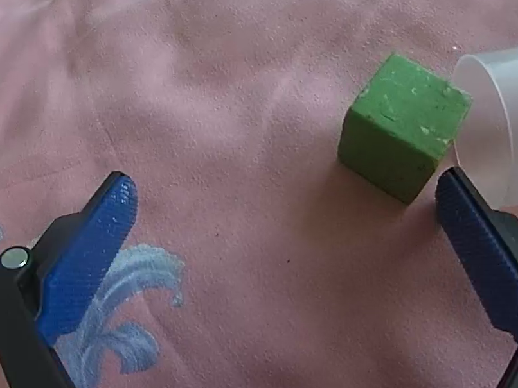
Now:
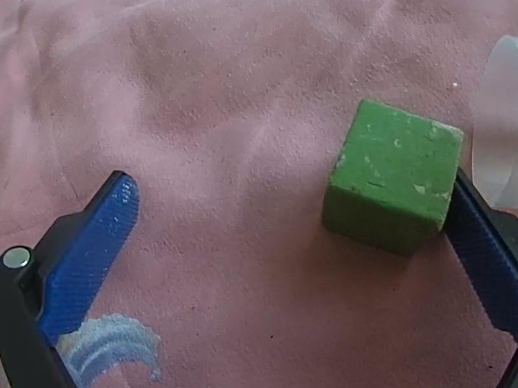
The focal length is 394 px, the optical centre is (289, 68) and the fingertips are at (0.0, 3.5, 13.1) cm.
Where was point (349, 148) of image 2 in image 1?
[371, 86]
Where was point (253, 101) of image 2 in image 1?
[277, 57]
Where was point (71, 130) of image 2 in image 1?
[108, 83]
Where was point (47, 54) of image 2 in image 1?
[82, 21]
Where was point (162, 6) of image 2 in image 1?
out of view
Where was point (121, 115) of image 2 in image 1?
[155, 69]
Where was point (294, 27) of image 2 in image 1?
out of view
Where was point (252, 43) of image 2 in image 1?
[277, 10]
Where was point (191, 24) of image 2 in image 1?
out of view
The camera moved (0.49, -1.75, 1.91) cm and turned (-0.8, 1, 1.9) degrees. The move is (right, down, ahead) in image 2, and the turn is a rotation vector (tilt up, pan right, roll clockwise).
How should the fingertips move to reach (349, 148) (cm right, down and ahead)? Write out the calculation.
In image 1: (371, 86)
Lens distortion: small
With the camera's turn undone = (371, 86) rotated by (0.8, -1, -1.9) degrees = (364, 78)
Parallax in y = 78 - 148 = -70 px
Pixels from centre = 78 - 68 = 10 px
Depth = (focal length * move down - pixels from centre * move ahead) / parallax = (394 * (-1.75) - 10 * 1.91) / (-70) = (-689.5 - 19.1) / (-70) = -708.6 / (-70) = 10.1 cm
Right of the camera = (x - centre x) * depth / focal length = (349 - 289) * 10.1 / 394 = 1.5 cm
Down from the camera = (y - centre y) * depth / focal length = (148 - 68) * 10.1 / 394 = 2.1 cm
From the fingertips = (right, down, depth) - fingertips = (1.5, 2.1, 10.1) - (0.0, 3.5, 13.1) = (1.5, -1.4, -3.0) cm
Between the fingers? no
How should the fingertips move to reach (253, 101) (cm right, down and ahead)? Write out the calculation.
In image 1: (277, 57)
Lens distortion: small
With the camera's turn undone = (277, 57) rotated by (0.8, -1, -1.9) degrees = (270, 52)
Parallax in y = 52 - 101 = -49 px
Pixels from centre = 52 - 68 = -16 px
Depth = (focal length * move down - pixels from centre * move ahead) / parallax = (394 * (-1.75) - (-16) * 1.91) / (-49) = (-689.5 - (-30.56)) / (-49) = -658.94 / (-49) = 13.4 cm
Right of the camera = (x - centre x) * depth / focal length = (253 - 289) * 13.4 / 394 = -1.2 cm
Down from the camera = (y - centre y) * depth / focal length = (101 - 68) * 13.4 / 394 = 1.1 cm
From the fingertips = (right, down, depth) - fingertips = (-1.2, 1.1, 13.4) - (0.0, 3.5, 13.1) = (-1.2, -2.4, 0.3) cm
Between the fingers? no
